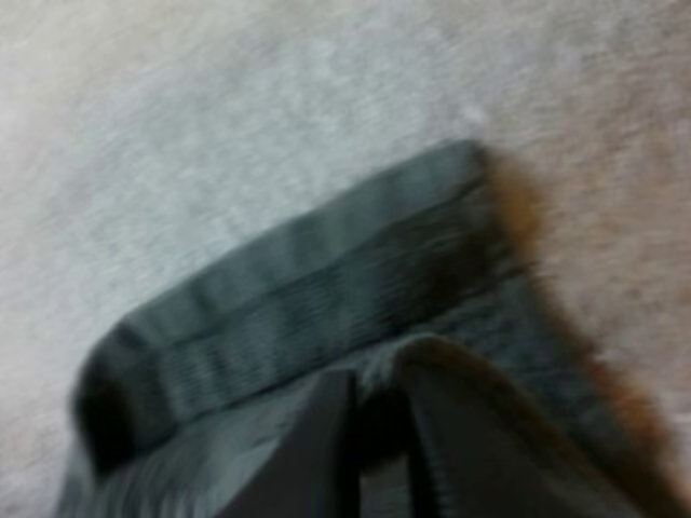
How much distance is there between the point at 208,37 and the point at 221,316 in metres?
0.103

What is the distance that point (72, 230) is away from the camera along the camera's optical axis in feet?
0.856

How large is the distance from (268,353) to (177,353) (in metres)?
0.028

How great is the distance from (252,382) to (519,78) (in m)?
0.103

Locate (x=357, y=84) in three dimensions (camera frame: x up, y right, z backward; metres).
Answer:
(0.054, 0.001, -0.193)

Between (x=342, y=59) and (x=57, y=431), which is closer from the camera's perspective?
(x=342, y=59)

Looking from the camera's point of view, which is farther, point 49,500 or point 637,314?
point 49,500

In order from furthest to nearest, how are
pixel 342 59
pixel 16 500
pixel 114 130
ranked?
pixel 16 500
pixel 114 130
pixel 342 59

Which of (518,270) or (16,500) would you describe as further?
(16,500)

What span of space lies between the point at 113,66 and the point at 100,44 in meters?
0.011

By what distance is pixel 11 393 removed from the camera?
0.962 ft

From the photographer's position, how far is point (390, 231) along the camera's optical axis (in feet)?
0.480

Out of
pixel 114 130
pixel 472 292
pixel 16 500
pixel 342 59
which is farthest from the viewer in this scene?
pixel 16 500

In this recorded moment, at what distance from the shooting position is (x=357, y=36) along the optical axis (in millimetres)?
191

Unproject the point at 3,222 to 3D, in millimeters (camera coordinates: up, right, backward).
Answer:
(20, -149, -283)

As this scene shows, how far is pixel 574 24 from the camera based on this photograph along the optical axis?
6.38 inches

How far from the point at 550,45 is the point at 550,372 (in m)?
0.084

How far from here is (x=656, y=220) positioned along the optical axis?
0.514 feet

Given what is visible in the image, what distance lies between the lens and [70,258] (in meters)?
0.263

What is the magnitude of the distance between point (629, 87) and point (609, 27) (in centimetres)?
1.5

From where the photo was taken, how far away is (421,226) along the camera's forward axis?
14.3 cm

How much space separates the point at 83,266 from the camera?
0.853 ft

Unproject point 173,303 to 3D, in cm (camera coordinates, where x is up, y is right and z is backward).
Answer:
(-0.9, -4.8, -17.6)
